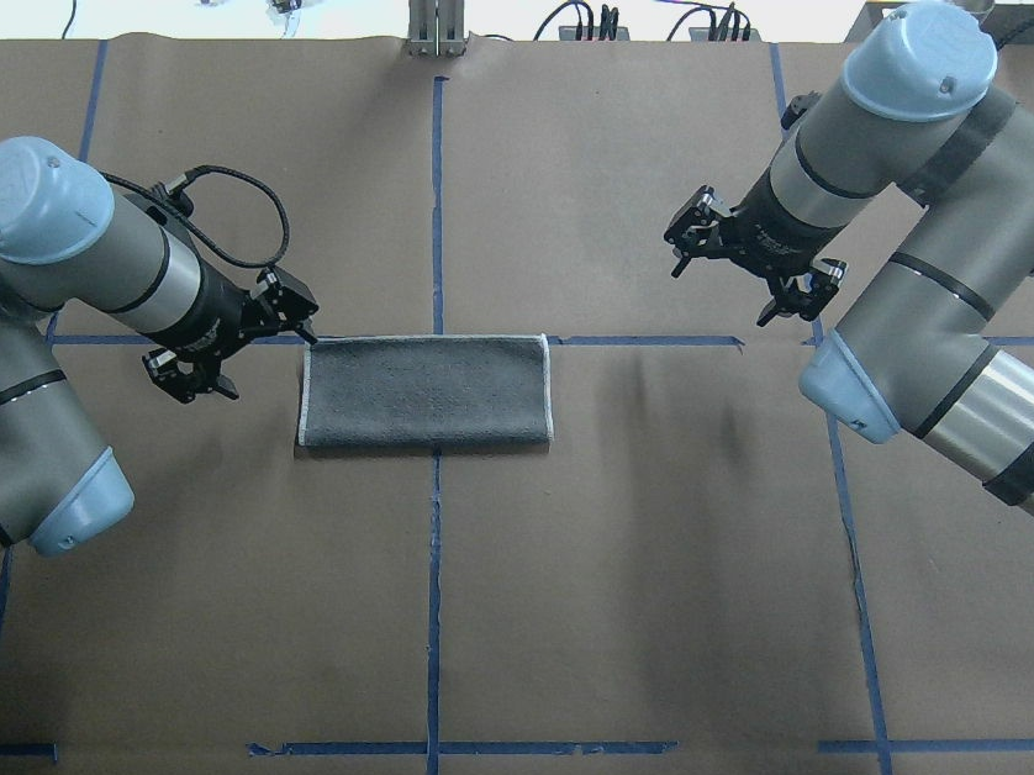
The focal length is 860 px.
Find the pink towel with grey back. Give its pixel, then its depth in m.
(357, 389), 0.867 m
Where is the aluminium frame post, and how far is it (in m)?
(436, 27), 0.990 m
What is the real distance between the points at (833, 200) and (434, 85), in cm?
56.2
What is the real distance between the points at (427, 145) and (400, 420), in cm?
34.4
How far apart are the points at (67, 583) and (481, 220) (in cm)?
55.9
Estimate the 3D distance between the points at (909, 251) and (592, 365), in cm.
36.4
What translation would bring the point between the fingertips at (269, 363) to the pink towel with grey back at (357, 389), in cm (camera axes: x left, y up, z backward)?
-7.7, -2.1, -5.3
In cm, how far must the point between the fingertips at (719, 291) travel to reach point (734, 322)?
9.7
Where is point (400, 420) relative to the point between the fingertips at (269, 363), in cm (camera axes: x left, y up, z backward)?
-12.1, -5.3, -3.8
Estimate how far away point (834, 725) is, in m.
0.76
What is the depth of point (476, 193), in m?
0.97
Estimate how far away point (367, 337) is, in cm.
88.7
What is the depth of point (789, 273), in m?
0.73
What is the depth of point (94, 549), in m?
0.82
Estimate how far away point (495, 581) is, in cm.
80.9
